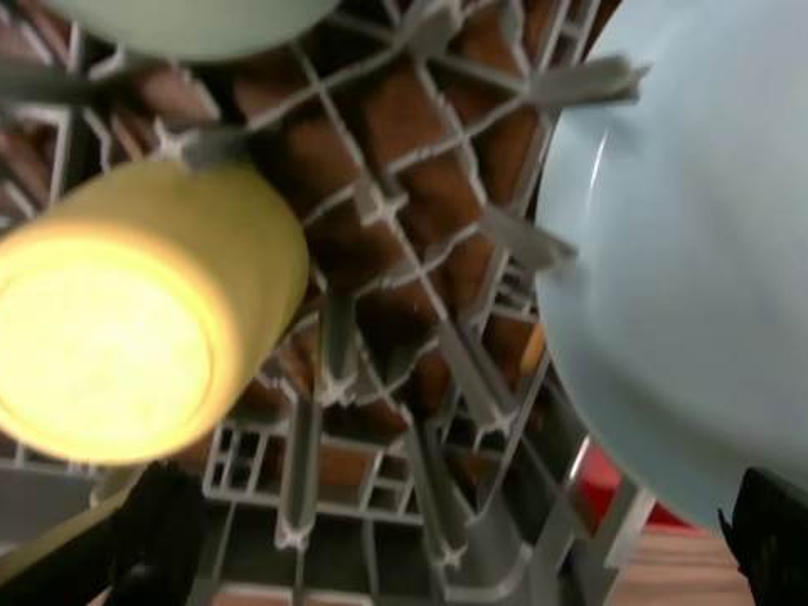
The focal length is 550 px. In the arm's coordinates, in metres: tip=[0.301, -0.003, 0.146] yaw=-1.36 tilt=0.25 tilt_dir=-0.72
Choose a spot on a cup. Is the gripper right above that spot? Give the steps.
Cup: pixel (115, 320)
Where the gripper would land: (399, 282)
Gap right in the picture ≈ -0.066 m
Gap up in the picture ≈ 0.023 m, ignoring height (the point only appears below the landing spot because of the viewpoint)
Picture right, in the arm's axes = (cos(yaw), sin(yaw)) = (cos(-1.36), sin(-1.36)) = (0.209, -0.978)
Picture up, in the arm's axes = (-sin(yaw), cos(yaw)) = (0.978, 0.209)
Move = gap right * picture right + gap up * picture up = -0.066 * (0.209, -0.978) + 0.023 * (0.978, 0.209) = (0.009, 0.069) m
Target = tip + move = (0.301, -0.003) + (0.009, 0.069) = (0.310, 0.066) m
Length of the move = sqrt(0.009^2 + 0.069^2) = 0.070 m
Lined up (within 0.02 m)? 0.070 >= 0.02, so no
